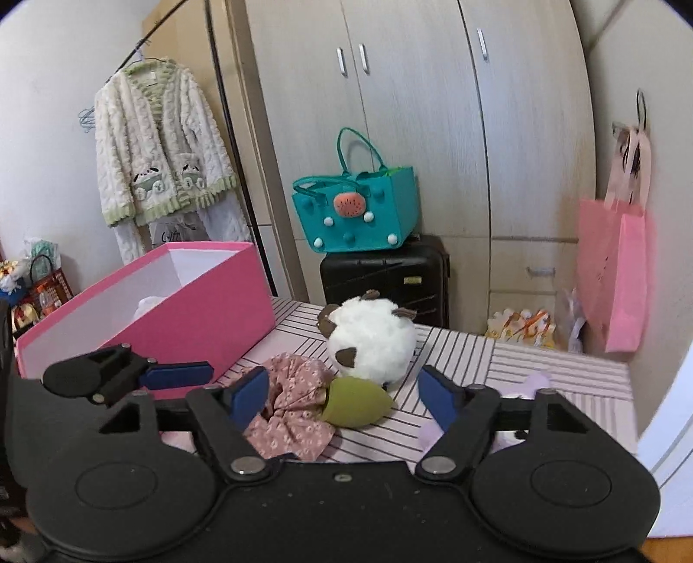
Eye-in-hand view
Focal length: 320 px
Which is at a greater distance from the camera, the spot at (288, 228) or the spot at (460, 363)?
the spot at (288, 228)

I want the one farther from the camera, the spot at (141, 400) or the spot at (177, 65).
the spot at (177, 65)

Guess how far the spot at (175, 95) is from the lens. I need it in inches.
37.9in

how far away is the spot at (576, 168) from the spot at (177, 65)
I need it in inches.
58.2in

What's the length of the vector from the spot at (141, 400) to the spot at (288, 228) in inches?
54.1in

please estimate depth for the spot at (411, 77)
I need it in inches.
30.0in

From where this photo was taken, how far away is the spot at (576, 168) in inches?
27.5in

